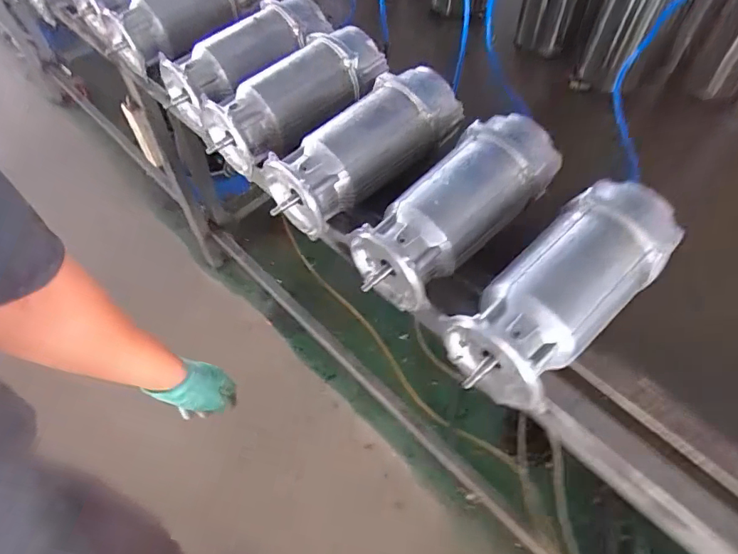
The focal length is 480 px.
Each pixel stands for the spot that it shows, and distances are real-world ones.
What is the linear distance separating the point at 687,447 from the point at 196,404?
60.3 cm

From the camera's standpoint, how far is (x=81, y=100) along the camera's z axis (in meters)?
2.078

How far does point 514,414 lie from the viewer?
1.337m

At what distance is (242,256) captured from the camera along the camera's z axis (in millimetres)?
1527

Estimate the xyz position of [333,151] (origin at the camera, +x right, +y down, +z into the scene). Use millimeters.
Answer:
(-52, -178, 675)

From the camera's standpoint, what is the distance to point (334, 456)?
1.330 m

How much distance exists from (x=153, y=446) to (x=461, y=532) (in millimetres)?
834

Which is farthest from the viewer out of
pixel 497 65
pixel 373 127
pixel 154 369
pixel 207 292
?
pixel 207 292

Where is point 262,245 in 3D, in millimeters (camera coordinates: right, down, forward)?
(-376, -111, 1666)

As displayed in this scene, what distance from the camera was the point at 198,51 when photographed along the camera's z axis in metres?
0.781

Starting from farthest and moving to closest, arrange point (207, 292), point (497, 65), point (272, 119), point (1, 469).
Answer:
point (207, 292), point (497, 65), point (272, 119), point (1, 469)

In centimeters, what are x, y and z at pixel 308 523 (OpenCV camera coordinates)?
(-16.1, 64.4, 124.6)

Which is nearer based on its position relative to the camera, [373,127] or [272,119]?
[373,127]

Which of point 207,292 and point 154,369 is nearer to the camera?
point 154,369

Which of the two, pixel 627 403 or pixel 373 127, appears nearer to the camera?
pixel 627 403

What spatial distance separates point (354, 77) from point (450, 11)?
1.622ft

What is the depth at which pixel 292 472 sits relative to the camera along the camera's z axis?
1299mm

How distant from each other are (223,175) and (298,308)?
0.568 metres

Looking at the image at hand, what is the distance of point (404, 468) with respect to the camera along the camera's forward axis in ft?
4.327

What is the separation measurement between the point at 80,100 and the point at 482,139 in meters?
2.121

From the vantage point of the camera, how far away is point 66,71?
7.086 ft

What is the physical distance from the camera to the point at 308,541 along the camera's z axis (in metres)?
1.223

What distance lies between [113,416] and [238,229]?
730 mm
